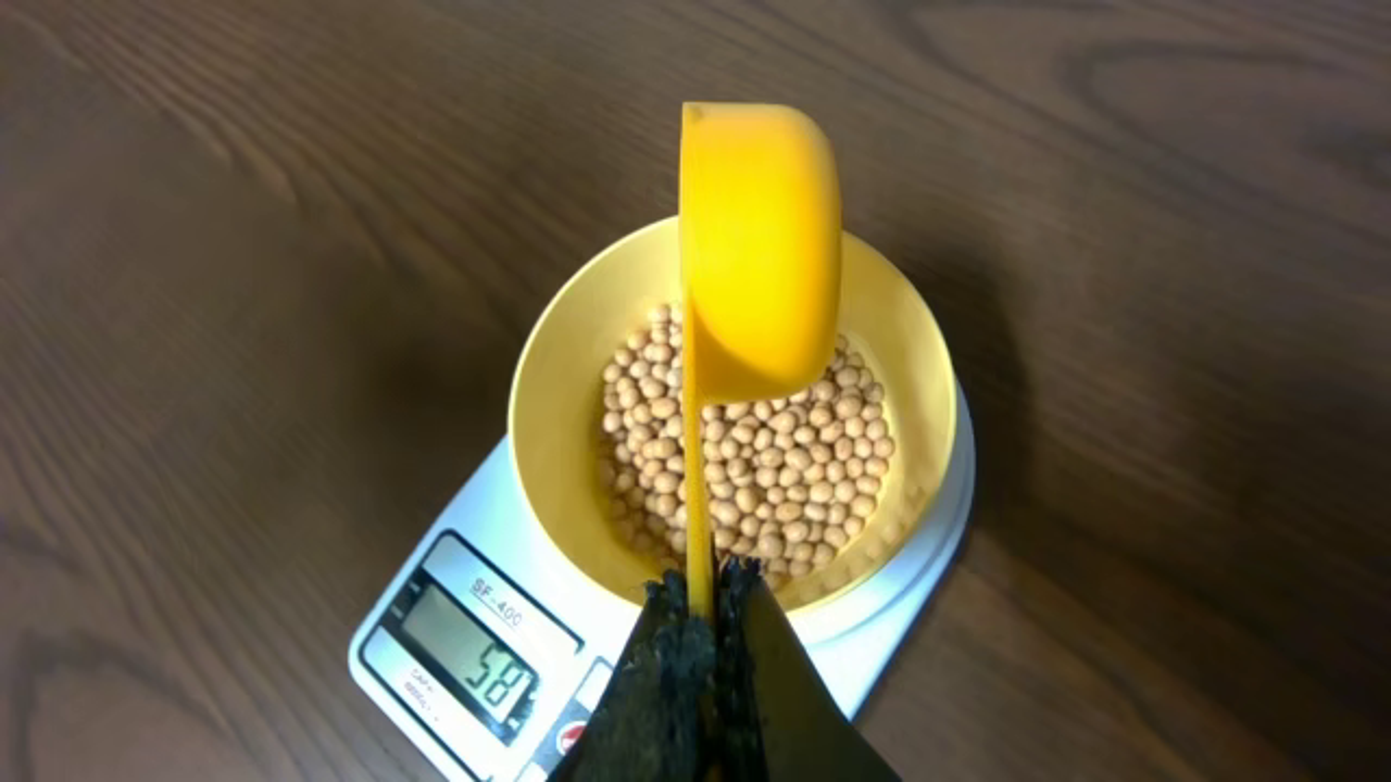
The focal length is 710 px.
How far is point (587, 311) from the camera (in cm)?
22.3
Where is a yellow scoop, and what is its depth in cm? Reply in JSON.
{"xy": [761, 192], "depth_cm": 12.4}
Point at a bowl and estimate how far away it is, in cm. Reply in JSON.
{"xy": [624, 281], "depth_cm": 22.3}
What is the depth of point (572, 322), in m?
0.221
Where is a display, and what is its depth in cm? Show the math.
Position in the image: (490, 672)
Edge pixels: (450, 671), (486, 631)
Size in pixels = sqrt((486 - 450)^2 + (671 - 631)^2) = 54 px
Real size: about 1.8 cm
Distance from the camera = focal length * real size / size in pixels = 710 * 1.8 / 54 = 23.7 cm
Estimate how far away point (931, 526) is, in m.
0.210
